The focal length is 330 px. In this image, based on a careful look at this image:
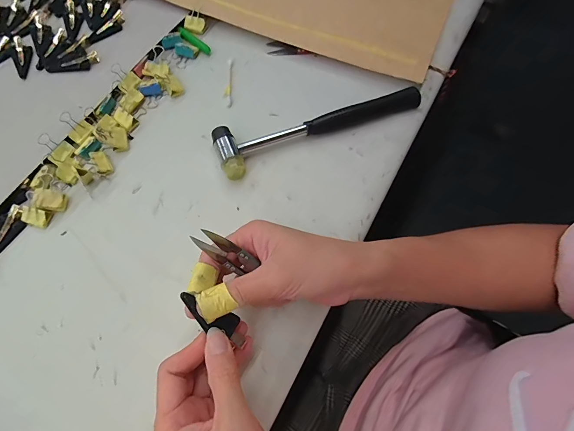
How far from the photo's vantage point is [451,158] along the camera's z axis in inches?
61.04

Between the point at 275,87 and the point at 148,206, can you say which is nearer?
the point at 148,206

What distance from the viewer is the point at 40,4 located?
399 mm

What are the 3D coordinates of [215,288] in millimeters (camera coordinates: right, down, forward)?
(-52, 52, 229)

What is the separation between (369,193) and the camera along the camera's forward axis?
35.8 cm

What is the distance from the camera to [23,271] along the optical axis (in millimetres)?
292

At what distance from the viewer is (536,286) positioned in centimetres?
29.5

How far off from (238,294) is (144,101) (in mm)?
282

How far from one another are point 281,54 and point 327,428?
1.517 feet

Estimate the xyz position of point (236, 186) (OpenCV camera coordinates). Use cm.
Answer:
(-5.5, -3.1, 34.5)

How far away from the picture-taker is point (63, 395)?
25.6cm

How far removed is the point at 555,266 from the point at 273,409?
0.26 meters

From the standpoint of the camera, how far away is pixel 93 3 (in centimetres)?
41.2

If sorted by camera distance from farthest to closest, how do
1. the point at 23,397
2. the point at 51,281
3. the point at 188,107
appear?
the point at 188,107
the point at 51,281
the point at 23,397

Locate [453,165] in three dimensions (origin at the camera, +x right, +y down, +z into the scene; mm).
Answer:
(738, -225, 1576)

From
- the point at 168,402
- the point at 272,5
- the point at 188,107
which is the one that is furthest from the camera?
the point at 272,5

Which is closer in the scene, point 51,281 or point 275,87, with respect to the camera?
point 51,281

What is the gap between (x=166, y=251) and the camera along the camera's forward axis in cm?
31.4

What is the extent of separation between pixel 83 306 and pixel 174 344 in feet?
0.32

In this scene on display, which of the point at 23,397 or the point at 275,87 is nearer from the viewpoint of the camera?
the point at 23,397

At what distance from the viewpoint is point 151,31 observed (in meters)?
0.41

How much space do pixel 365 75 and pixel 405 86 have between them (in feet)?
0.16

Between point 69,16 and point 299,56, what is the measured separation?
305 millimetres
